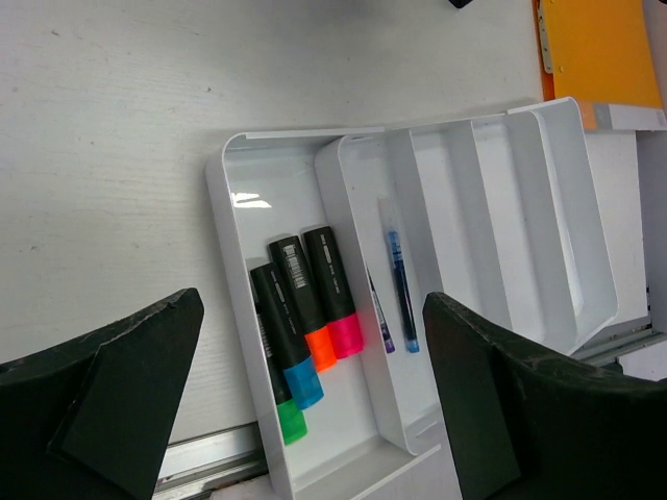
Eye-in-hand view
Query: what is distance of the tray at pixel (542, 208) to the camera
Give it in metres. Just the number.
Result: 0.452
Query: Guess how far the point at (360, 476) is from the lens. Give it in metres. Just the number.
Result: 0.317
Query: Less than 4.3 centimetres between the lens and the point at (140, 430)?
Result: nope
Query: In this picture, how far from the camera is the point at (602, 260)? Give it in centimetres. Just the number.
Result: 49.4
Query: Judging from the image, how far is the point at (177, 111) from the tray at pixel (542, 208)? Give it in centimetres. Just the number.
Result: 38.7
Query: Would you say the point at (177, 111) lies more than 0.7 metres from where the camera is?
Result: nope
